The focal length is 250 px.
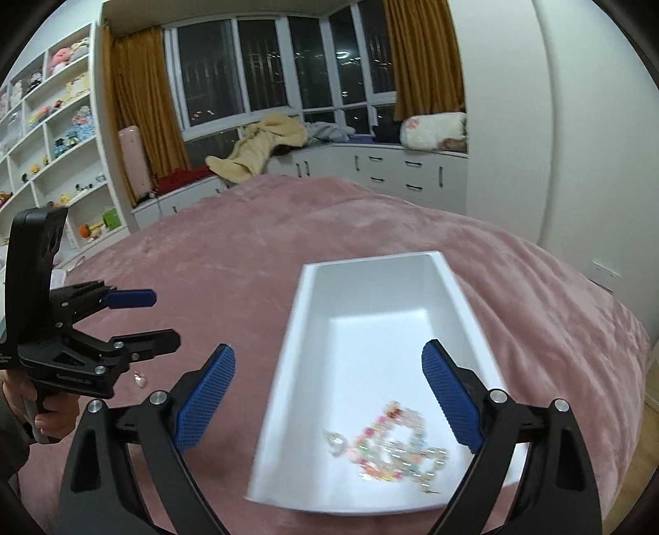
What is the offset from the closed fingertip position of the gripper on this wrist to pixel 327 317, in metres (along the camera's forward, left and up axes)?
(0.240, 0.004, -0.029)

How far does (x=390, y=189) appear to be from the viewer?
1794mm

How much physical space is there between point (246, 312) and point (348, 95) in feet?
9.423

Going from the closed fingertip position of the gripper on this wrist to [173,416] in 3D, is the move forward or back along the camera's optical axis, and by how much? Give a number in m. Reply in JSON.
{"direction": "back", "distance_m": 0.067}

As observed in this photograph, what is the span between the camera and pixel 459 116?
1098 millimetres

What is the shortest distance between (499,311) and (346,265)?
233 mm

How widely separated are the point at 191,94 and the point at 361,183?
1.818 metres

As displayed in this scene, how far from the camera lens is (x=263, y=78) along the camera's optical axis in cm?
195.7

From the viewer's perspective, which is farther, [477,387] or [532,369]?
[532,369]

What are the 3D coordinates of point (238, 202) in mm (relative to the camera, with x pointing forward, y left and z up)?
(983, 382, 299)

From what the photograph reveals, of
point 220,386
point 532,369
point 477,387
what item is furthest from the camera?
point 532,369

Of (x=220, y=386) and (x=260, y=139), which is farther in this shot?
(x=260, y=139)

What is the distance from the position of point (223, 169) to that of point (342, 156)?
3.325 feet

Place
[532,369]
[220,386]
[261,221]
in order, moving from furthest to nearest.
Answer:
[261,221] → [532,369] → [220,386]

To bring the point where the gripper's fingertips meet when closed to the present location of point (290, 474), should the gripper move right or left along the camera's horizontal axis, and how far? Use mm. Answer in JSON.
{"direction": "left", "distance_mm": 32}

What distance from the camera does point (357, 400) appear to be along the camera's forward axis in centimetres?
26.3

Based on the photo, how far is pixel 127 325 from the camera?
41.5cm

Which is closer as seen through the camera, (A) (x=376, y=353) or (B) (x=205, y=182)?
(A) (x=376, y=353)

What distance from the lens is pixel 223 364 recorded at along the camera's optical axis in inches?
3.84

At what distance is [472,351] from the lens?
18.2 centimetres

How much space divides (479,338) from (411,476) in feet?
0.482

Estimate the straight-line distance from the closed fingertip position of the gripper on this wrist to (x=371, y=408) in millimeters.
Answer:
173

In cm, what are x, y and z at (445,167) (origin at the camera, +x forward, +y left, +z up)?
(132.1, -69.7, 64.0)

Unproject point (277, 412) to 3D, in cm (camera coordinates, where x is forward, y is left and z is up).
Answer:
(16.9, 4.0, -10.6)

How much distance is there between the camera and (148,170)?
1451mm

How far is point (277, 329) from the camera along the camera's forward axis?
377 millimetres

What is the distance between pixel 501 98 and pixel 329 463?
45.37 inches
